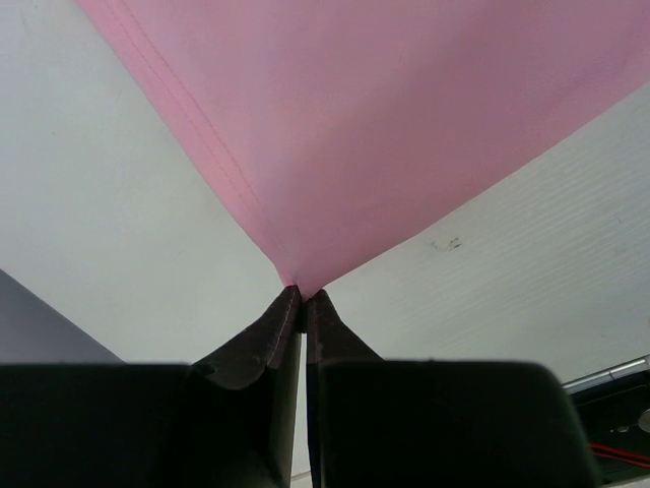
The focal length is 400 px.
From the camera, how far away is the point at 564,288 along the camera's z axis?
0.230 m

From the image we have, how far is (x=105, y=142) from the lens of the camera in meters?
0.233

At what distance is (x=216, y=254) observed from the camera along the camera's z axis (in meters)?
0.263

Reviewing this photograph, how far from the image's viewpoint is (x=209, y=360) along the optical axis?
3.22 inches

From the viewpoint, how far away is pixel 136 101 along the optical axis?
216 millimetres

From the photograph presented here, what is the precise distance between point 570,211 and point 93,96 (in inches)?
10.46

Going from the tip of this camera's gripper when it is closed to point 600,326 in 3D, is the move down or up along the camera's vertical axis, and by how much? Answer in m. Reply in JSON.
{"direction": "down", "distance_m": 0.029}

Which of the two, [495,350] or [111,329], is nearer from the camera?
[495,350]

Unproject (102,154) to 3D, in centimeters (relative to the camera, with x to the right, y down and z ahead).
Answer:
(-13.2, -5.8, 23.8)

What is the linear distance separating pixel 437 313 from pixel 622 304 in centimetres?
10.4

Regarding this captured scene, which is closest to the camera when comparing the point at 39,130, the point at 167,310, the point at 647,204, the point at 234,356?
the point at 234,356

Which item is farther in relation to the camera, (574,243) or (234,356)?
(574,243)

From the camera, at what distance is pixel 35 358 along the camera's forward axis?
0.351m

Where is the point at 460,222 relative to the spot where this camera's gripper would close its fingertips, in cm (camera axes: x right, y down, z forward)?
(8.3, -3.3, 7.1)

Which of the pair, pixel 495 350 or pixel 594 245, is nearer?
pixel 594 245

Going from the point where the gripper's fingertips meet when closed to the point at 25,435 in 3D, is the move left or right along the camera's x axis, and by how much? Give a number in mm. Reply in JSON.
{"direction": "left", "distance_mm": 17}

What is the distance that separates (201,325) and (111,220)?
100 millimetres

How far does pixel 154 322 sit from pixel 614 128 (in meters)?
0.317

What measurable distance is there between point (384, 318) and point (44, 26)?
25.4 centimetres

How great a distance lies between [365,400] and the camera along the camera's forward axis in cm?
3.3

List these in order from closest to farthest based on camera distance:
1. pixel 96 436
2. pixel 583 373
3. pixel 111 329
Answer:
1. pixel 96 436
2. pixel 583 373
3. pixel 111 329

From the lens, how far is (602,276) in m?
0.221

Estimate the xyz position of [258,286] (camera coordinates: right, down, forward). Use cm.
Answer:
(-4.2, 2.4, 27.0)

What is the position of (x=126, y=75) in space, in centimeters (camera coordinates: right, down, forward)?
(-10.4, -9.3, 21.0)

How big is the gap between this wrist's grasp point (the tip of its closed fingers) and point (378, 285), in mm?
111

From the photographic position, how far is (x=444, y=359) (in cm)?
27.5

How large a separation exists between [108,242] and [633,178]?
1.028 feet
